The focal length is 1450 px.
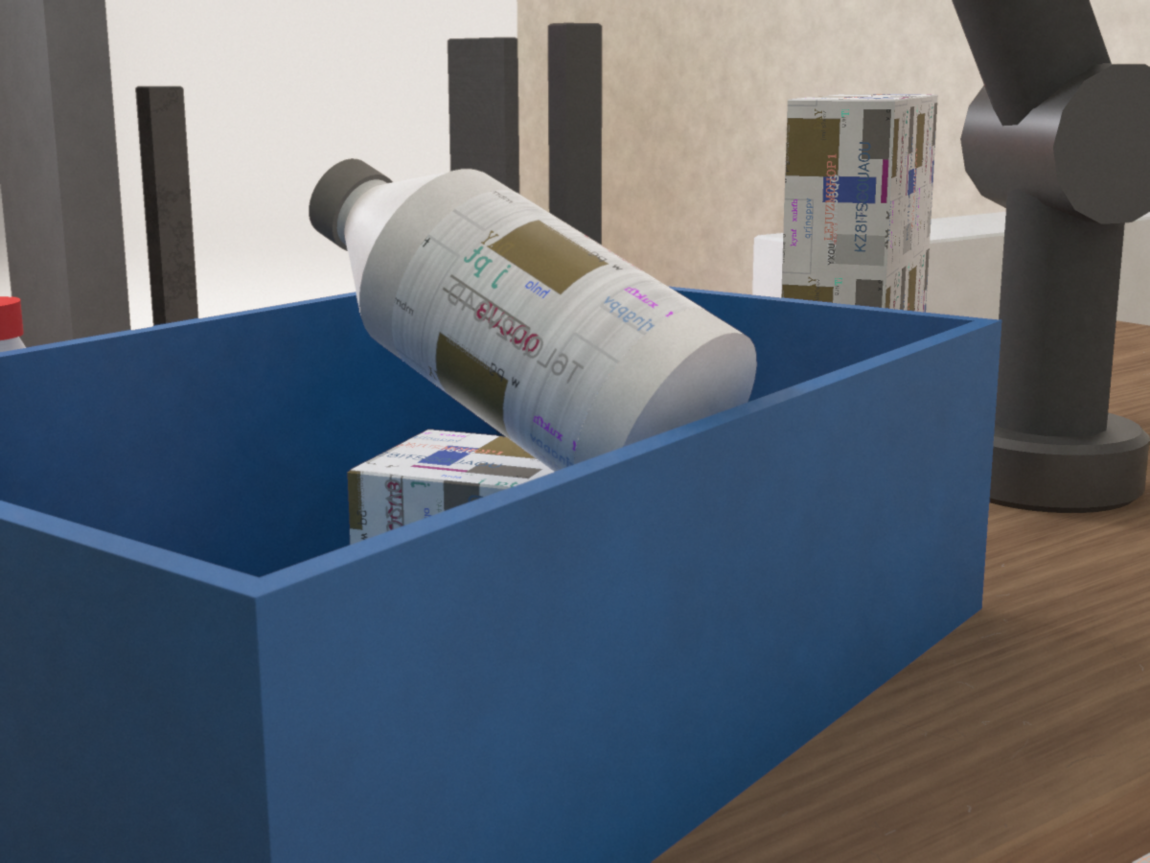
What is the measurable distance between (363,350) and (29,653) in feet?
1.09

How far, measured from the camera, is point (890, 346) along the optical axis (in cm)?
59.1

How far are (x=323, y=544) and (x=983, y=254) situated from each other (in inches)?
63.57

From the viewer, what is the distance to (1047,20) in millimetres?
676

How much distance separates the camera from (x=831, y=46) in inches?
172.18

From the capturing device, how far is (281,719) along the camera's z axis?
0.931 feet

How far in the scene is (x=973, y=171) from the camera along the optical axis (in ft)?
2.46

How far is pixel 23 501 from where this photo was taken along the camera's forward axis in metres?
0.52

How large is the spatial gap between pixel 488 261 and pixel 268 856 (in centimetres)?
21.3

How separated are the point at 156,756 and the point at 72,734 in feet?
0.10

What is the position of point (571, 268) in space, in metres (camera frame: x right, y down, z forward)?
(-0.001, -0.050, 0.442)

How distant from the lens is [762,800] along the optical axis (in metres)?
0.44

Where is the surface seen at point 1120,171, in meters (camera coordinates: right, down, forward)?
(0.259, -0.124, 0.690)

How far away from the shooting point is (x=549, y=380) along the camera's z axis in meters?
0.43

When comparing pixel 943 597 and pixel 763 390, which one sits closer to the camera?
pixel 943 597

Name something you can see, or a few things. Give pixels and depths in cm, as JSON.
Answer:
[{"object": "bottle", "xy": [526, 314], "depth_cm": 43.6}]

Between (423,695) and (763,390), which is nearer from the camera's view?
(423,695)

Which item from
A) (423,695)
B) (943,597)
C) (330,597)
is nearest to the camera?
(330,597)
